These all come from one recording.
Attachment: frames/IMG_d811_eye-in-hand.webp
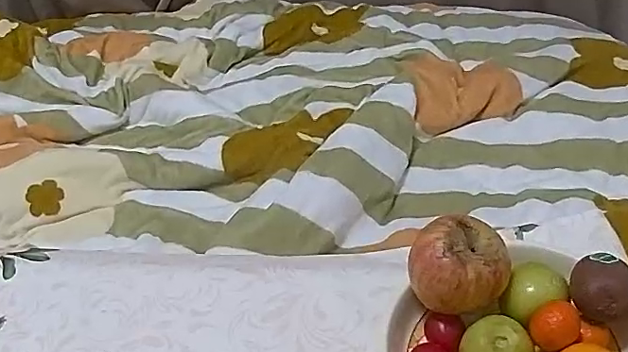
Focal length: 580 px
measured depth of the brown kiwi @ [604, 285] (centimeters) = 37.6
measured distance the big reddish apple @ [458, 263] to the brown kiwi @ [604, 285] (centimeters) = 10.5
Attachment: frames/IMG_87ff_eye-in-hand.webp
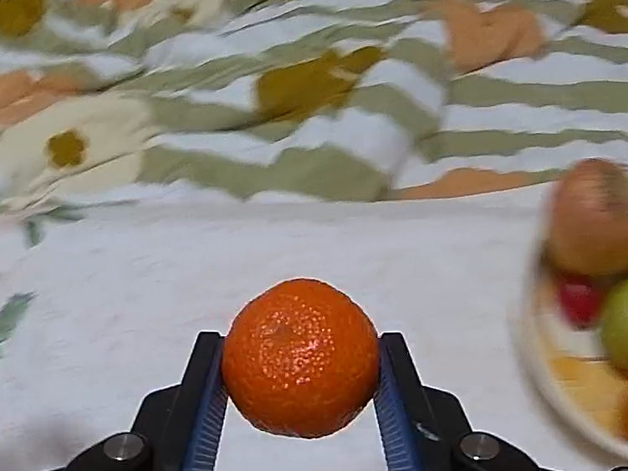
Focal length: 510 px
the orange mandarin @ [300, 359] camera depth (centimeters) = 10.2
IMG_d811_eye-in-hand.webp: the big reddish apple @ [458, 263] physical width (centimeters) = 7.0
